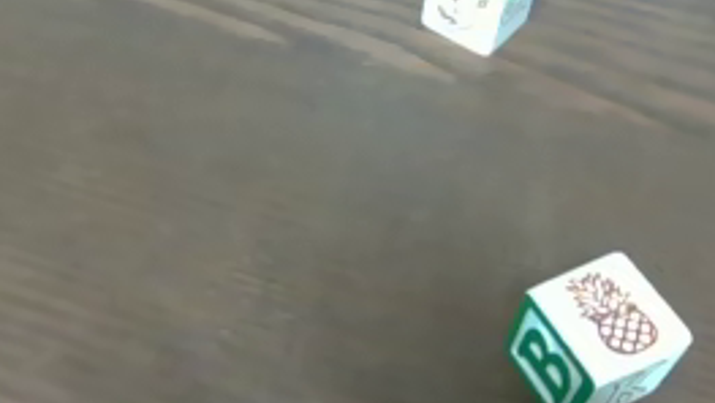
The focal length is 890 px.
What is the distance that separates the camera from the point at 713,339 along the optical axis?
25.2 cm

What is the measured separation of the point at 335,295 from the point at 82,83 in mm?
117

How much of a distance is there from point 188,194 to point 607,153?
13.7cm

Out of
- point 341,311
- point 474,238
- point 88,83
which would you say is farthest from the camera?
point 88,83

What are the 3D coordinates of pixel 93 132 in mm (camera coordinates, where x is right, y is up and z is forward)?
(-85, 22, 281)

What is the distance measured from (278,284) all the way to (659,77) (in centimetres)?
16.3

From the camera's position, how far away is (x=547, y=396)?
228mm

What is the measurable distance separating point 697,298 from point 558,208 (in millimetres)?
48

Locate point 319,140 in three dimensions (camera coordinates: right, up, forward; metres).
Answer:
(-0.013, 0.020, 0.287)

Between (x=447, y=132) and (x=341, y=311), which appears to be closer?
(x=341, y=311)

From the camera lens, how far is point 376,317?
24.6cm

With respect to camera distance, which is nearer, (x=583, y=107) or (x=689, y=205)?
(x=689, y=205)

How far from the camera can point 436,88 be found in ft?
1.008

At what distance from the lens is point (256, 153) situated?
281 millimetres

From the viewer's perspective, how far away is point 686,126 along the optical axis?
306 millimetres

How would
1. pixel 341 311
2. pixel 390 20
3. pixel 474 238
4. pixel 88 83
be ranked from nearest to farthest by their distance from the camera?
1. pixel 341 311
2. pixel 474 238
3. pixel 88 83
4. pixel 390 20

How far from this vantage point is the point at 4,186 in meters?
0.264

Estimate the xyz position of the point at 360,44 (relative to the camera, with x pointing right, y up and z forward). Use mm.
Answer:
(1, 56, 318)

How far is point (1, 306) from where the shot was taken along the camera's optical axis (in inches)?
9.37

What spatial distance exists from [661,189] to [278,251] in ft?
0.412

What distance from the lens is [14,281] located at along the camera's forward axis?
0.243m

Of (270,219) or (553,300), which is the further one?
(270,219)

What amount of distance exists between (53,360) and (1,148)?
0.080 meters
